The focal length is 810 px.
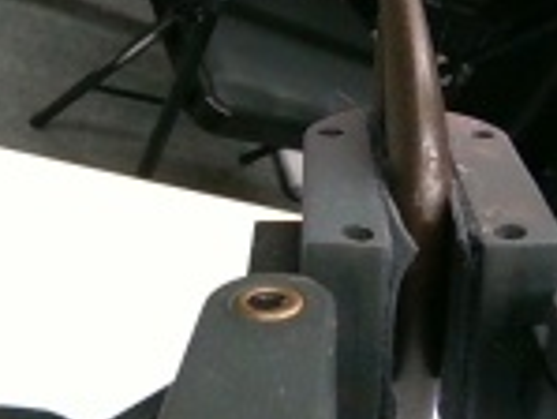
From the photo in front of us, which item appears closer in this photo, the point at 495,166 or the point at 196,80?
the point at 495,166

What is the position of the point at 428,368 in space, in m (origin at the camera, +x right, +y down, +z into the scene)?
(0.018, 0.019, 0.095)

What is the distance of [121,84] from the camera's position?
1.536m

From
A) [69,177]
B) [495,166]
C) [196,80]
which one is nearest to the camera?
[495,166]

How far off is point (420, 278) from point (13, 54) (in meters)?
1.552

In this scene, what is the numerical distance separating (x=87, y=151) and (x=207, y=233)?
3.387 feet

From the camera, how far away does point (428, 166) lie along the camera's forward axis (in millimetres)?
93

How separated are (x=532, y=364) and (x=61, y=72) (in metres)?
1.568

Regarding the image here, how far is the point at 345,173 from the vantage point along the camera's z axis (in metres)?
0.098

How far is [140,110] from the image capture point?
1554 mm

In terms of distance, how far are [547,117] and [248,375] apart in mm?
1433

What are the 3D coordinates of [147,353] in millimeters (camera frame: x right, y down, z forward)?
(-54, 60, 348)

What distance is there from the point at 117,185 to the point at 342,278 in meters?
0.352

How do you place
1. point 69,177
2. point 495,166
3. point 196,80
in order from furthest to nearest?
point 196,80
point 69,177
point 495,166

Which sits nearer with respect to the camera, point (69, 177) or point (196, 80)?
point (69, 177)

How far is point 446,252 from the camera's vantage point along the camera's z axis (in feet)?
0.303

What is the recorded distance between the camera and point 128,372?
1.101ft

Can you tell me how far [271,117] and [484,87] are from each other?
533mm

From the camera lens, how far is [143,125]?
1533 millimetres

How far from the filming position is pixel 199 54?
98.3cm

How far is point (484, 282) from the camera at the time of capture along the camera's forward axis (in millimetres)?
82

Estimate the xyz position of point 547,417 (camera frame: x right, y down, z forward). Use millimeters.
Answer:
(27, 21, 79)
